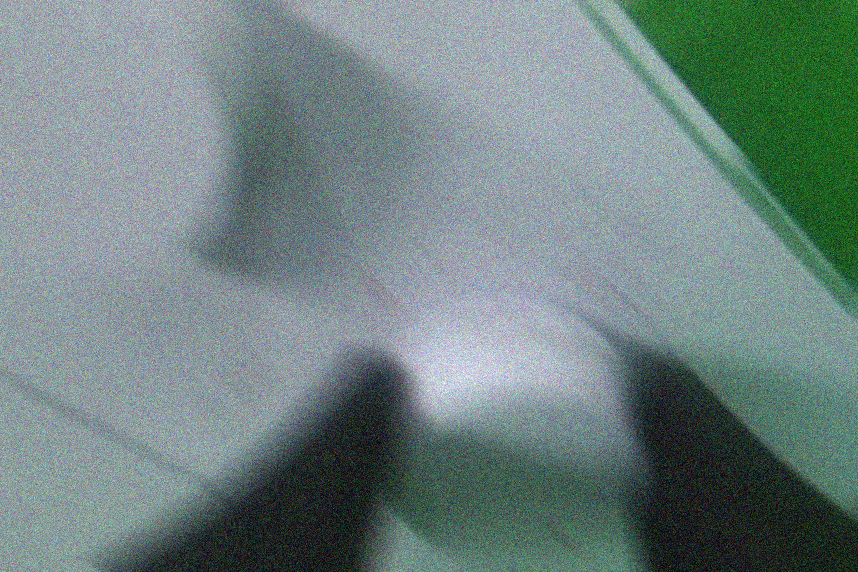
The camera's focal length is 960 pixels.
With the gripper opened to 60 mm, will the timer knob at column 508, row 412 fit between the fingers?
Yes.

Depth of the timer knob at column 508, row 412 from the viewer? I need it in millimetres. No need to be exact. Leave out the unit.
109

